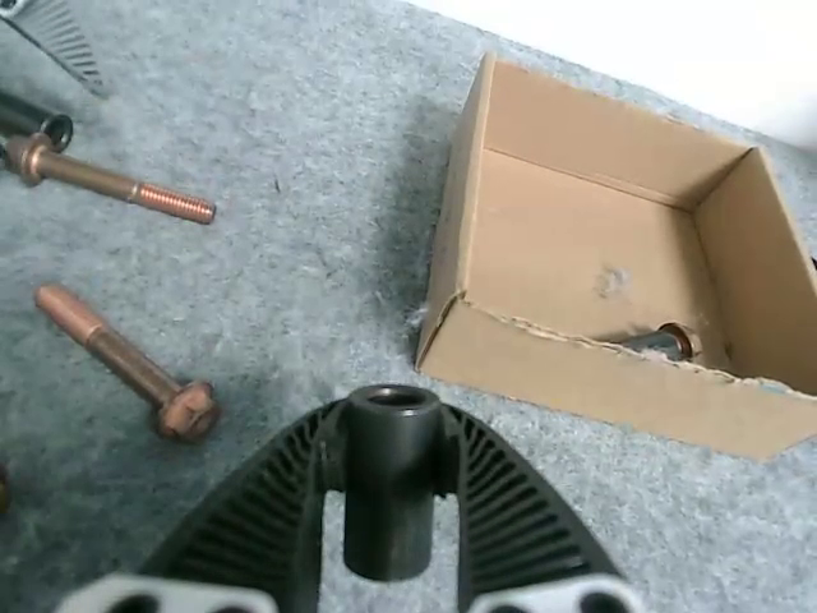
How much does the upright dark sleeve measure along its longest side?
[A] 6 centimetres [B] 4 centimetres [C] 10 centimetres
B

For a 4 centimetres opening, is the upright dark sleeve narrow enough?
[A] No [B] Yes
B

Find which of the upright dark sleeve and the cardboard box lies farther from the camera.
[A] the upright dark sleeve [B] the cardboard box
B

